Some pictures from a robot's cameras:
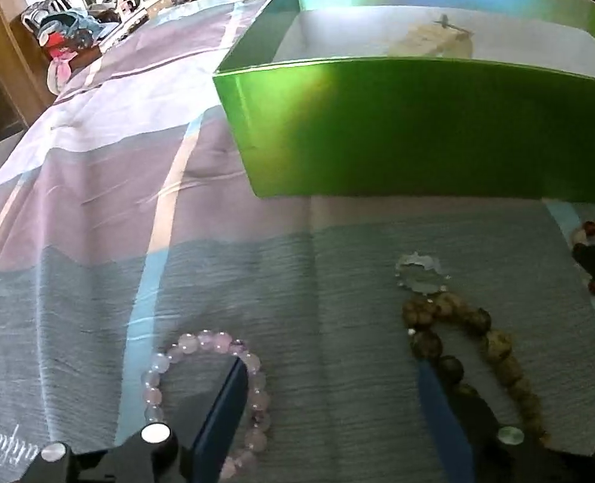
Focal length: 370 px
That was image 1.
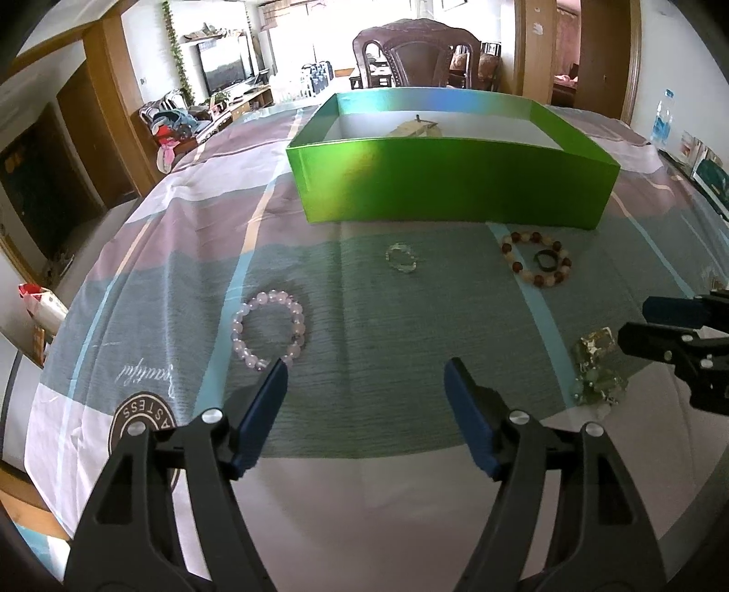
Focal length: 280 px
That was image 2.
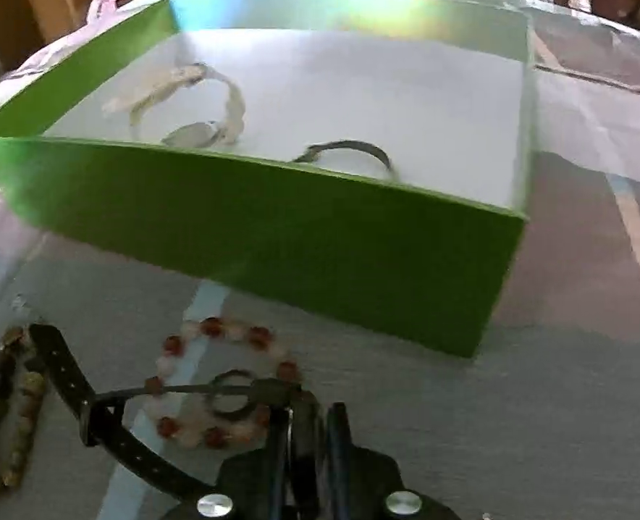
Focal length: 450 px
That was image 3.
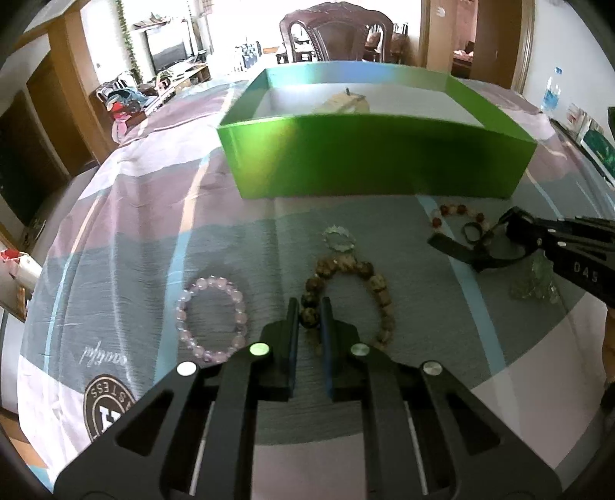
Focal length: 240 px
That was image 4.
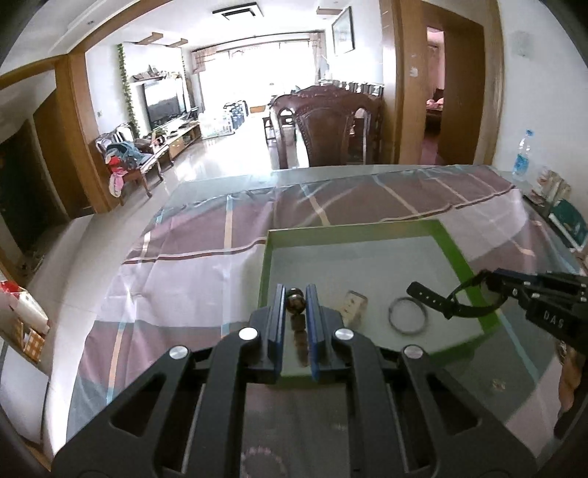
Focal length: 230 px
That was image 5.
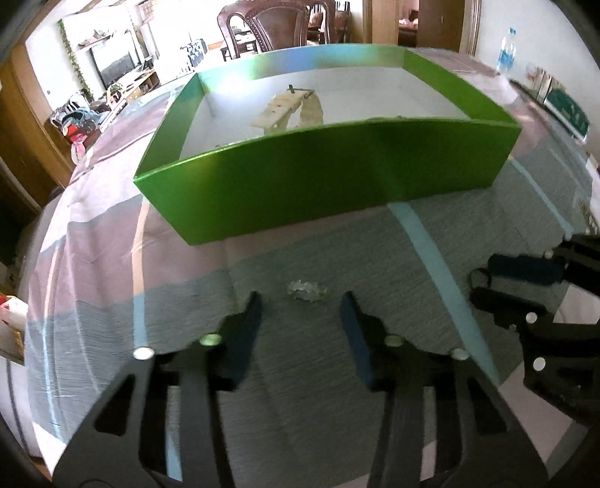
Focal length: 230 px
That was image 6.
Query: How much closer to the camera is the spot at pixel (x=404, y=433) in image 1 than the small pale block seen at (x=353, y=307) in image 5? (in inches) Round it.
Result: 5in
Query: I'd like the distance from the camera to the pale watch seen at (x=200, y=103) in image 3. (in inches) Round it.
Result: 12in
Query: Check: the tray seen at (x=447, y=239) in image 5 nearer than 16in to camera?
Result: yep
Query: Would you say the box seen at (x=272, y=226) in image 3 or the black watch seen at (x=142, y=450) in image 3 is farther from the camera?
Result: the box
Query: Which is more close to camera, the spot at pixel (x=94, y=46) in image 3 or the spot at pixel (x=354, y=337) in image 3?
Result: the spot at pixel (x=354, y=337) in image 3
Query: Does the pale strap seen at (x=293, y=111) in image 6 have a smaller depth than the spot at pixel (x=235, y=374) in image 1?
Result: nope
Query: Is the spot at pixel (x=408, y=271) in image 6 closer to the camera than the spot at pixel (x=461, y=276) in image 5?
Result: yep
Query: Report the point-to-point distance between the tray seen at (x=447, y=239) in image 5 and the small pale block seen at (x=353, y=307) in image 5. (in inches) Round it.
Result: 8in
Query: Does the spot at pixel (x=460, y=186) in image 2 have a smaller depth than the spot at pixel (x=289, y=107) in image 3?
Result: yep
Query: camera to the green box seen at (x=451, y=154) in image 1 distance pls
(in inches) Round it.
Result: 6in
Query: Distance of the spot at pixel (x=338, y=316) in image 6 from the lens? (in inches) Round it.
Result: 5in
